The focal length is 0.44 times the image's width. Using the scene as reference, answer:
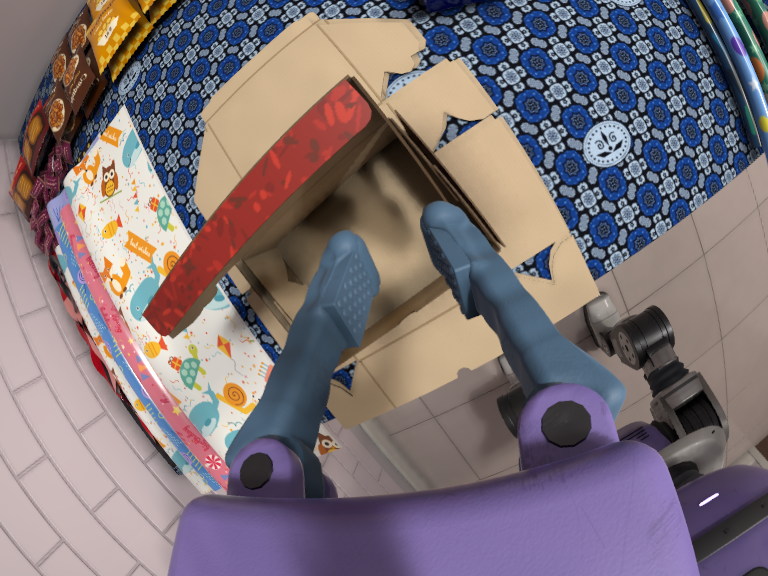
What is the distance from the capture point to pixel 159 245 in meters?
0.36

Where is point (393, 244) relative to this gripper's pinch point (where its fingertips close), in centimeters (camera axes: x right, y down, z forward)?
(0.3, -2.3, 16.8)

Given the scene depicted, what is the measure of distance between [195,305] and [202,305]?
1.8 centimetres

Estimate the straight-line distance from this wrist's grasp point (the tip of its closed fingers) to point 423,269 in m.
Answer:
0.17

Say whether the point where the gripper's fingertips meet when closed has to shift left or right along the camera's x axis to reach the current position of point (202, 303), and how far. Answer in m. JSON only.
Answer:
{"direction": "left", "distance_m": 0.150}

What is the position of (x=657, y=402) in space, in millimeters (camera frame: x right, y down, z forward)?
(591, 247, 531)

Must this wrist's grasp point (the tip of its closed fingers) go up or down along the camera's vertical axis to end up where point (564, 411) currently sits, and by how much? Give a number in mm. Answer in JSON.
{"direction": "down", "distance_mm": 38}

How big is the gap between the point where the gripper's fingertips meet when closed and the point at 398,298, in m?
0.18

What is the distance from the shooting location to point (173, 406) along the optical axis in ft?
1.34

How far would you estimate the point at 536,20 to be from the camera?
0.735 feet

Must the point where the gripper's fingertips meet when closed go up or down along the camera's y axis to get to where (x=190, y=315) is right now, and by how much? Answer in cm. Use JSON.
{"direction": "down", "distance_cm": 3.7}

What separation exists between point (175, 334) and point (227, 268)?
6.7cm

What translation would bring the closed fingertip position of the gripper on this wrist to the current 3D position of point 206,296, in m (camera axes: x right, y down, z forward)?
(-0.145, 0.023, 0.105)

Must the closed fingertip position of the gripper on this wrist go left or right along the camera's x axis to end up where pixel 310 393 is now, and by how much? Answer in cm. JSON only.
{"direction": "left", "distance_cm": 2.6}

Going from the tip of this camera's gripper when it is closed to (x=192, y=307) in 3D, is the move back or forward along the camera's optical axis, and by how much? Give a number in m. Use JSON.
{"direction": "forward", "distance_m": 0.089}

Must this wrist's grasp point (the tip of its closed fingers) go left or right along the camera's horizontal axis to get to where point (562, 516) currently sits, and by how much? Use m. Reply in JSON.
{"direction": "right", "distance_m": 0.016}

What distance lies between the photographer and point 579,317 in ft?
3.27

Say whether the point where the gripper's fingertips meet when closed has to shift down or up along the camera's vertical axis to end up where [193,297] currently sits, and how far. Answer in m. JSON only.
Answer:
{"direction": "down", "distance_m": 0.021}

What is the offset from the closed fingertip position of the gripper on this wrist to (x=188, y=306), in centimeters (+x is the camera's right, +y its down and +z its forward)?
(-9.8, 2.5, 0.7)
